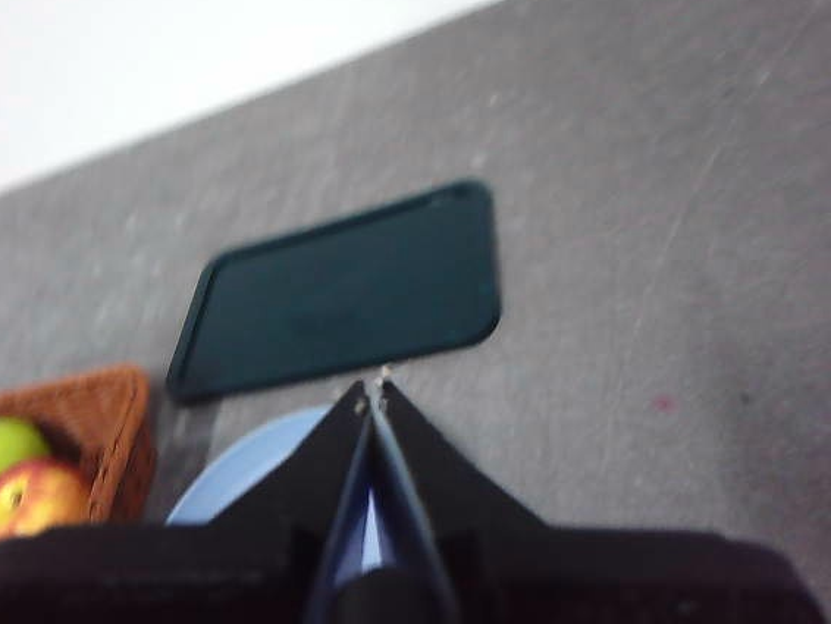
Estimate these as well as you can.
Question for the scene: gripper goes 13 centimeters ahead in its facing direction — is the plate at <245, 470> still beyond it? Yes.
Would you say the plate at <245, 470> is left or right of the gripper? left
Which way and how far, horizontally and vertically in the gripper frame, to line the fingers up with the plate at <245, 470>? Left by 7.9 centimeters; down by 19.3 centimeters.
